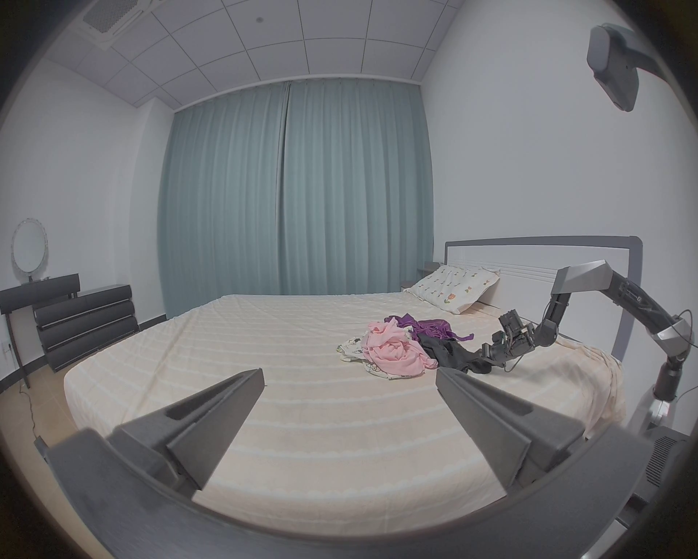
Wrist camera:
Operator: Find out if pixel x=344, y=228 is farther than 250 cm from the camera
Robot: No
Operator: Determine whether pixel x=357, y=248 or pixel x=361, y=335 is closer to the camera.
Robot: Looks like pixel x=361, y=335.
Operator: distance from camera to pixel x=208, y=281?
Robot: Somewhere near 185 cm.
